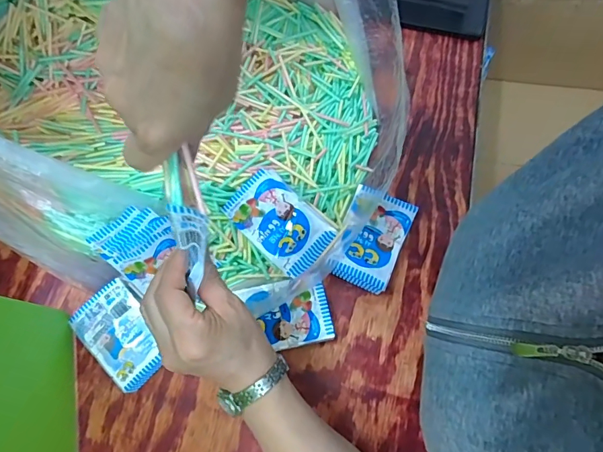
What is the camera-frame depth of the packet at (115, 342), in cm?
46.9
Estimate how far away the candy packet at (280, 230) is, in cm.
46.6
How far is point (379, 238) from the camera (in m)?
0.463
